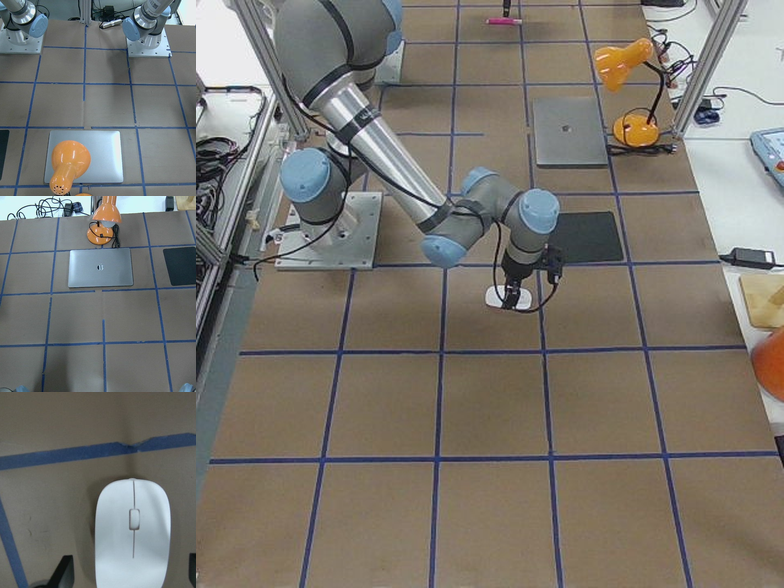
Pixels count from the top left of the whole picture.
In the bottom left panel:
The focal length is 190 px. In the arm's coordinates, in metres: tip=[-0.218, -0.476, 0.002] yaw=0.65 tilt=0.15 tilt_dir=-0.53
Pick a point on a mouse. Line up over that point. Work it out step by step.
Mouse: at (133, 535)
Where the gripper would land: (129, 558)
Gap right in the picture: about 0.002 m
Gap up in the picture: about 0.025 m
Picture right, in the arm's axes = (cos(yaw), sin(yaw)) = (cos(0.65), sin(0.65)) = (0.796, 0.605)
Picture up, in the arm's axes = (-sin(yaw), cos(yaw)) = (-0.605, 0.796)
Move = gap right * picture right + gap up * picture up = 0.002 * (0.796, 0.605) + 0.025 * (-0.605, 0.796) = (-0.014, 0.021) m
Target = tip + move = (-0.218, -0.476) + (-0.014, 0.021) = (-0.232, -0.455) m
Length of the move = sqrt((-0.014)^2 + 0.021^2) = 0.025 m
Already lined up (within 0.02 m)? 0.025 >= 0.02, so no
